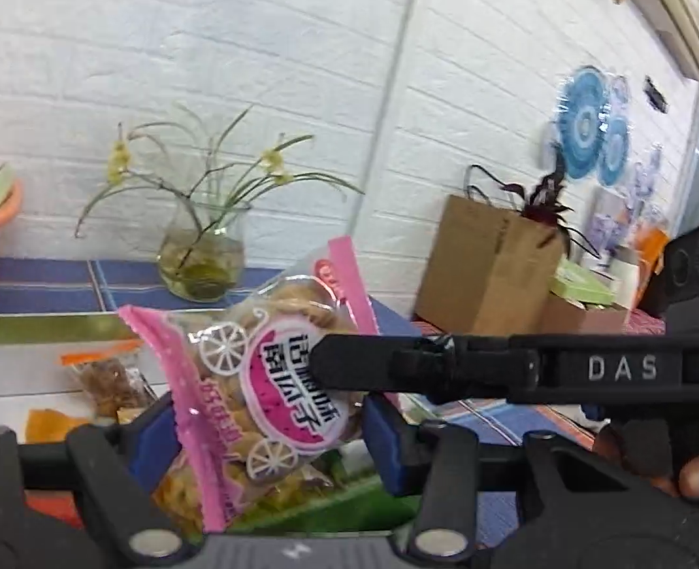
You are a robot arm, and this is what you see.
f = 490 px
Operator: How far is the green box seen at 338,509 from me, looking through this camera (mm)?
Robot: 219 mm.
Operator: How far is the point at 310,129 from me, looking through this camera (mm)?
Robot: 688 mm.
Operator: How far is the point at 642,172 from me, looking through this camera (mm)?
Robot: 1442 mm.
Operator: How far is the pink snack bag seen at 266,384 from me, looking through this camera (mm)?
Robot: 142 mm.
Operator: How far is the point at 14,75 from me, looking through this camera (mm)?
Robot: 425 mm.
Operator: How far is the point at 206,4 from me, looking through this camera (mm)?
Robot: 525 mm.
